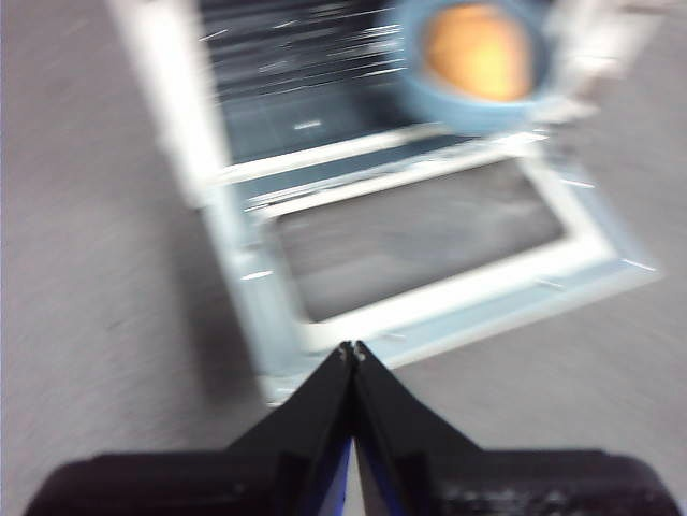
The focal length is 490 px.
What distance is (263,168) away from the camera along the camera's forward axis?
1.166 ft

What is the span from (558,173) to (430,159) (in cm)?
12.5

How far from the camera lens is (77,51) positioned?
46.1cm

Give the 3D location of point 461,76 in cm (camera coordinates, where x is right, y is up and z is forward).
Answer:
(7.6, 12.7, 34.1)

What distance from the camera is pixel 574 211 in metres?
0.43

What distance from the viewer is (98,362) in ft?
1.07

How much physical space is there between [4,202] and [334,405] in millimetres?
394

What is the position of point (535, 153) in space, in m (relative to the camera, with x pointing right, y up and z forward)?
(0.172, 0.099, 0.459)

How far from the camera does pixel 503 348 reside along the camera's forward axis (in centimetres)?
36.1

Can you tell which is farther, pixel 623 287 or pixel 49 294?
pixel 623 287

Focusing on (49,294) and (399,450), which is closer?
(399,450)

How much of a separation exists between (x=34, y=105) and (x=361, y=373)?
45.0 cm

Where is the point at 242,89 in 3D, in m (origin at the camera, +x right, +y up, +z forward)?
(-0.094, 0.145, 0.419)

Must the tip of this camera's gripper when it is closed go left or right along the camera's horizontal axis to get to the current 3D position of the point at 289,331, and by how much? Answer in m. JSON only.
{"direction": "left", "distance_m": 0.040}

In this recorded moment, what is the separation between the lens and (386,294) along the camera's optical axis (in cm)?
37.3

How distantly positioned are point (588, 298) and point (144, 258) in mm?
346

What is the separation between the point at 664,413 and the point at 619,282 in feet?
0.34

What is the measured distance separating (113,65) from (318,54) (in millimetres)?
192

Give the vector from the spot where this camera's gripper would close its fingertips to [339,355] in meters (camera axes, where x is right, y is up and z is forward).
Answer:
(-0.004, 0.006, -0.005)

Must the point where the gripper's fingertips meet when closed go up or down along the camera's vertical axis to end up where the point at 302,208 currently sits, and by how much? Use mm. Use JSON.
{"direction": "up", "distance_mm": 68}

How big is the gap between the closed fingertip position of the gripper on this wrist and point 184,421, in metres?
0.23

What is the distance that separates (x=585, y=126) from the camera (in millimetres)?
484

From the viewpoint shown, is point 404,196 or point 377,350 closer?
point 377,350

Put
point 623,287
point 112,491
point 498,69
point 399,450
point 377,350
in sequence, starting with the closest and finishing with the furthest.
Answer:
point 112,491, point 399,450, point 377,350, point 498,69, point 623,287

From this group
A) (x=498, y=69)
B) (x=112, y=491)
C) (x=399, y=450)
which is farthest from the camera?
(x=498, y=69)

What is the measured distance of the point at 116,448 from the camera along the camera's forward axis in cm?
30.2

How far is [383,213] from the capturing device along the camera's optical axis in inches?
16.16
